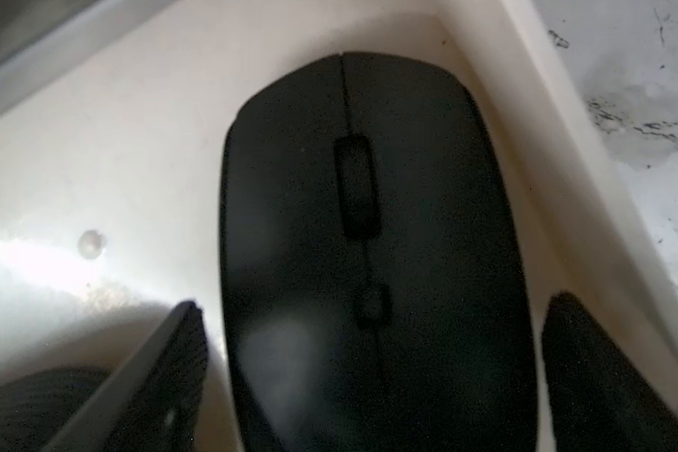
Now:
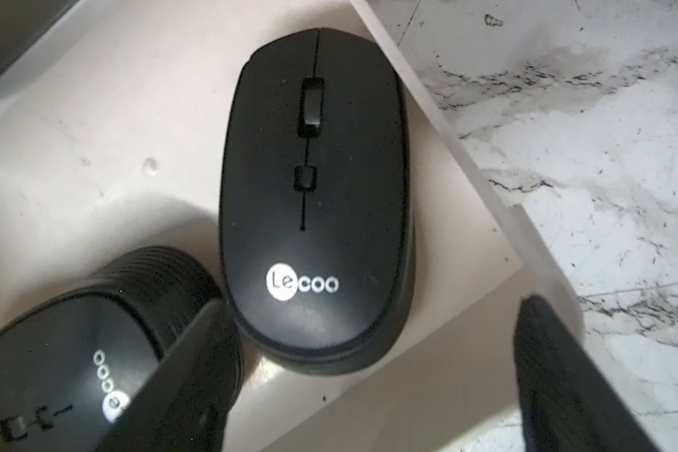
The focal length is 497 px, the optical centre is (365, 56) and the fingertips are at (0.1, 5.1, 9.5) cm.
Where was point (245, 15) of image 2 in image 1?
[267, 29]
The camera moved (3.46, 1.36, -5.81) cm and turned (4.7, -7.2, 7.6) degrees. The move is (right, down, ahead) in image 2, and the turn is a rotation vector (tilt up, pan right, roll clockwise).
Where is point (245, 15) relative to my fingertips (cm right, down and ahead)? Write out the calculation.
In image 1: (267, 29)
Lens distortion: small
With the camera's turn undone = (267, 29) rotated by (-4.7, 7.2, -7.6) degrees = (331, 79)
Shift in x = 331 - 245 = 86 px
Pixels from centre = 331 - 365 = -34 px
Depth = (focal length * move right - pixels from centre * move ahead) / shift = (497 * 3.46 - (-34) * (-5.81)) / 86 = (1719.62 - 197.54) / 86 = 1522.08 / 86 = 17.7 cm
Right of the camera = (x - centre x) * depth / focal length = (245 - 365) * 17.7 / 497 = -4.3 cm
Down from the camera = (y - centre y) * depth / focal length = (15 - 56) * 17.7 / 497 = -1.5 cm
From the fingertips = (right, down, depth) - fingertips = (-4.3, -1.5, 17.7) - (0.1, 5.1, 9.5) = (-4.4, -6.6, 8.2) cm
Between the fingers? no
